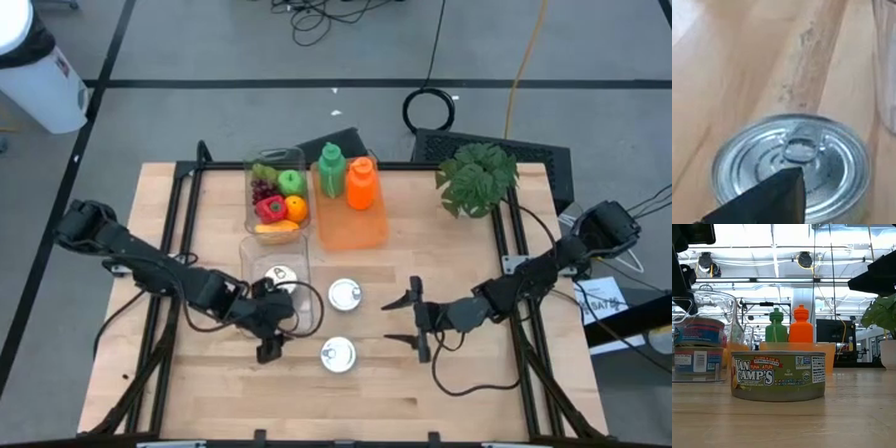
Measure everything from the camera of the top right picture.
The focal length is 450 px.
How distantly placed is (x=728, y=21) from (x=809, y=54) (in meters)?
0.115

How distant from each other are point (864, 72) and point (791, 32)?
0.107m

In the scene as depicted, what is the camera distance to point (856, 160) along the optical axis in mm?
266

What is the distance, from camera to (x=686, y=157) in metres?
0.333

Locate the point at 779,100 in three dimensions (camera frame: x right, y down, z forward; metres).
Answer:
(-0.002, -0.010, 0.377)

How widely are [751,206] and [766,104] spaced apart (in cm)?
29.2

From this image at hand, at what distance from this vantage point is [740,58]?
1.426 feet

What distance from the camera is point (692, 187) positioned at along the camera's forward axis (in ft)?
1.013

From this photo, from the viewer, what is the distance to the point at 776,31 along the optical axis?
47.9 centimetres

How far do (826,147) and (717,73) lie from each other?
0.176 m

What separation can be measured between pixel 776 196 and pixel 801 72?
327 mm

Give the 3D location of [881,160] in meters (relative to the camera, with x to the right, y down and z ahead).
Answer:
(0.072, 0.036, 0.323)

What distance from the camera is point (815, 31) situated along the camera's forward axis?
473 mm

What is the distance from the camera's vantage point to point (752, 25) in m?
0.491

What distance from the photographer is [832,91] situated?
380 mm

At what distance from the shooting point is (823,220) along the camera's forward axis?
237mm

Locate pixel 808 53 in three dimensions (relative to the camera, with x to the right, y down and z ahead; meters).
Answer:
(0.025, -0.057, 0.438)
